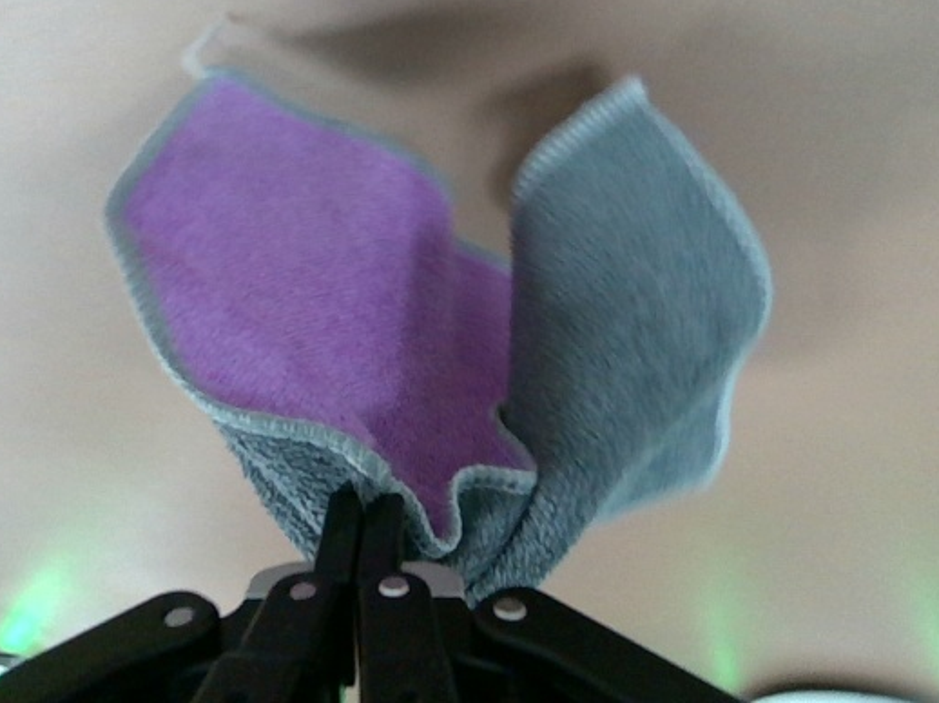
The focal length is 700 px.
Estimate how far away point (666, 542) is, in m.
0.404
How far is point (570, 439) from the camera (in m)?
0.168
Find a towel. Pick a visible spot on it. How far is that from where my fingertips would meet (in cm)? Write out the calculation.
Where the fingertips would meet: at (367, 526), depth ≈ 16.4 cm
Towel: at (537, 399), depth ≈ 17.2 cm
Ahead = object depth − fingertip depth = 17.2 − 16.4 = 0.8 cm
Right of the fingertips ≈ 4.1 cm
Down from the fingertips ≈ -2.8 cm
Distance = √(ahead² + right² + down²) = √(0.8² + 4.1² + (-2.8)²) = 5.0 cm
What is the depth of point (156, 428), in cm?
43.4
